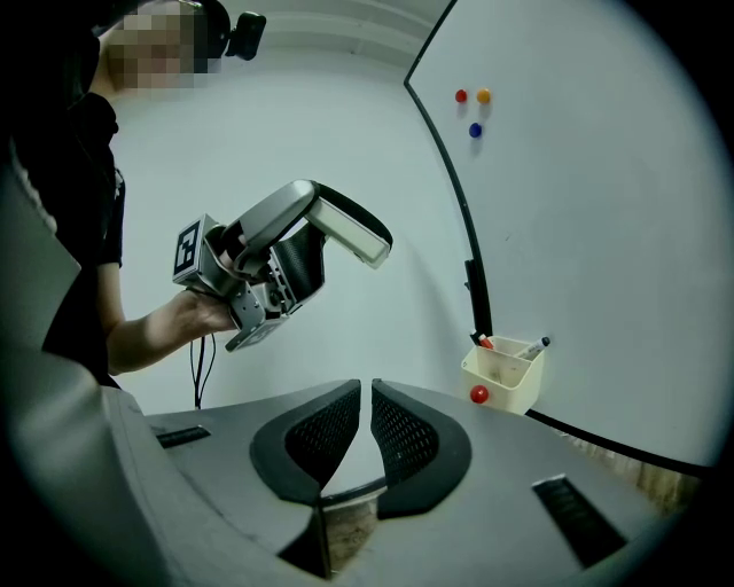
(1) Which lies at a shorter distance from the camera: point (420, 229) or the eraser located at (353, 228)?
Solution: The eraser located at (353, 228).
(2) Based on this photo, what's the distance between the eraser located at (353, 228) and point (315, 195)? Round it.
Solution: 4 centimetres.
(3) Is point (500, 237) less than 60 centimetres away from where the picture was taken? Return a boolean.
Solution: True
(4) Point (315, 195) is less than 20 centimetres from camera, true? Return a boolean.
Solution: True
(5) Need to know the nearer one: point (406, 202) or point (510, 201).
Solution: Point (510, 201).
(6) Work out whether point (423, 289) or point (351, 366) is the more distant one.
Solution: Point (423, 289).
